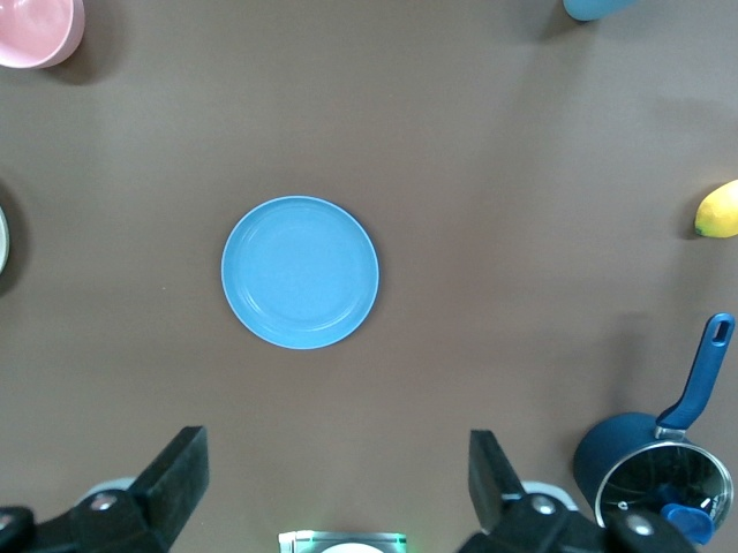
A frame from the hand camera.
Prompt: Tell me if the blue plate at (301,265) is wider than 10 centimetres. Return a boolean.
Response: true

